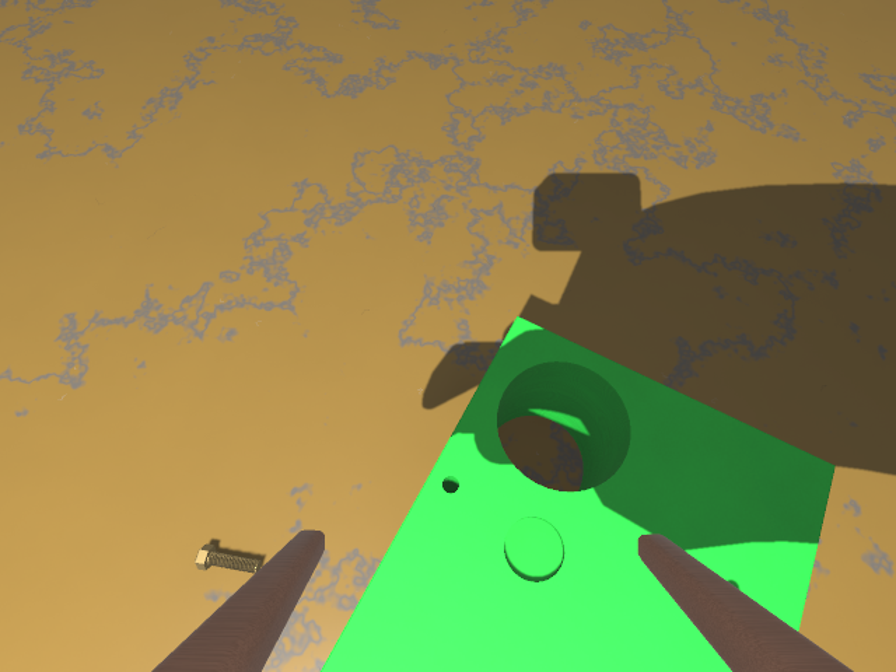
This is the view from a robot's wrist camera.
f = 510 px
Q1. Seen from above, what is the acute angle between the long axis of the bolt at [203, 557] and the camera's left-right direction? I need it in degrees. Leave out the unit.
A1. 10

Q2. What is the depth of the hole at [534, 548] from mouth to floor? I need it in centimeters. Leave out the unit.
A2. 0.3

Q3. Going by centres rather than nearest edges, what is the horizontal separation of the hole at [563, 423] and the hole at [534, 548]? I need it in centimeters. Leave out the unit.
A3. 4.5

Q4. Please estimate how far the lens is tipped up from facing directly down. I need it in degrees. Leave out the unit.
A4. 25

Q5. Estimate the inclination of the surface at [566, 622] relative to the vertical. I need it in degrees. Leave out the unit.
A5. 90

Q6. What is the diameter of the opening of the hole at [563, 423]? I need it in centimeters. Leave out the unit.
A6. 4.9

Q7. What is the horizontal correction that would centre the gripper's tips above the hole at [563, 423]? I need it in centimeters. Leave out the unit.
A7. 5.6

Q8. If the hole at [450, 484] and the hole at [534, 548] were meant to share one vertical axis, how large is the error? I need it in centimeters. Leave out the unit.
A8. 3.5

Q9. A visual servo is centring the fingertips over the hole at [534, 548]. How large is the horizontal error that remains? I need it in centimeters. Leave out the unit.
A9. 2.0

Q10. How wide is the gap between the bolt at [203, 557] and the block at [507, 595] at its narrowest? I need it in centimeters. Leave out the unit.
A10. 5.5

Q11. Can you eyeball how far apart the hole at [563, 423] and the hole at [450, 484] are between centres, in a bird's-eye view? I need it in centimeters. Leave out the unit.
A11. 4.7

